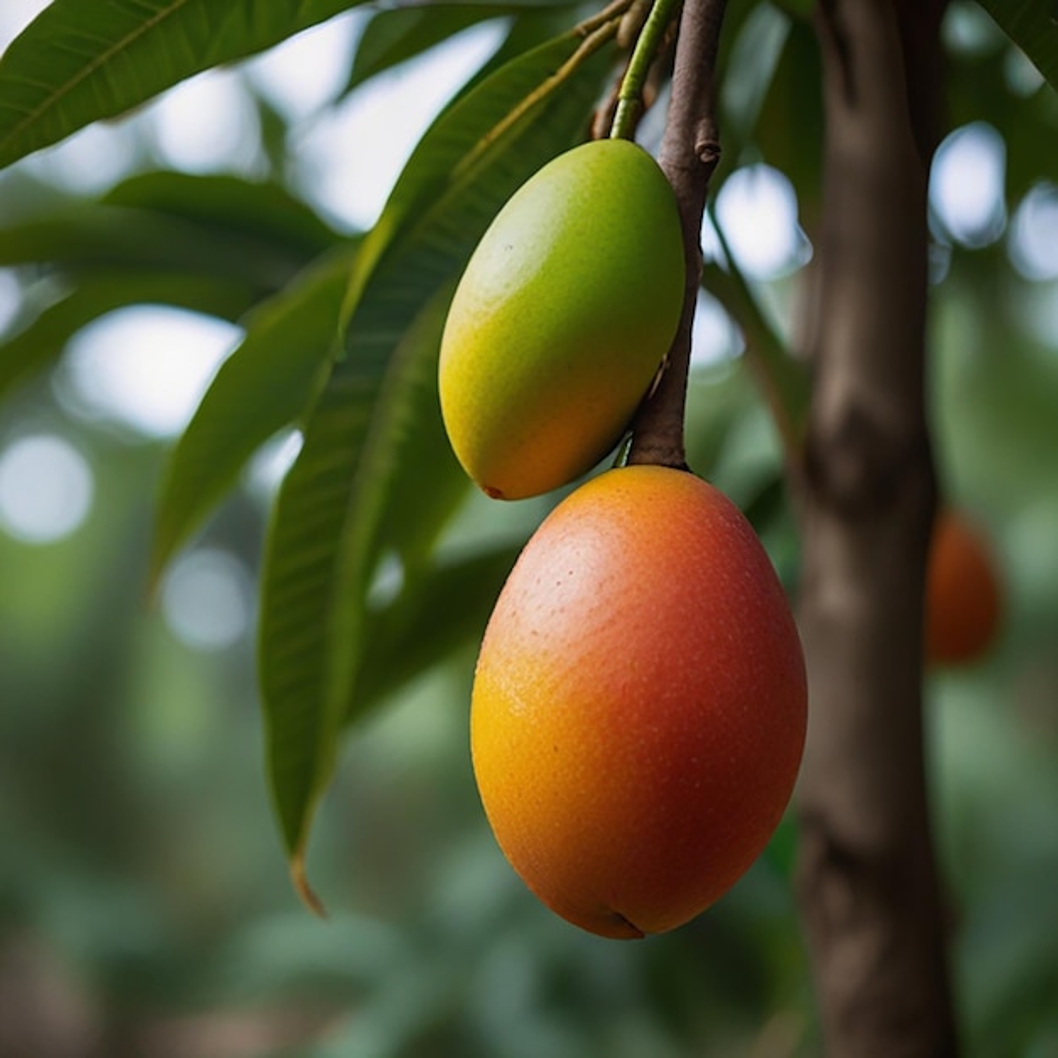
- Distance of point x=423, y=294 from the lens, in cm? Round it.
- Maybe 60 cm.
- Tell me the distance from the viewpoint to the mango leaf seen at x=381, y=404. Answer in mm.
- About 618 mm from the camera.
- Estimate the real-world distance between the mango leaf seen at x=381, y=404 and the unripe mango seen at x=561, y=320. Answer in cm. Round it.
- They're about 19 cm apart.
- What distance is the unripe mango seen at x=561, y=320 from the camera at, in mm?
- Somewhere near 433 mm.
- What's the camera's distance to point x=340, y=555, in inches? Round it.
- I'd say 25 in.
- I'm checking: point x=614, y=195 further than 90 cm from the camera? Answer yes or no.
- no
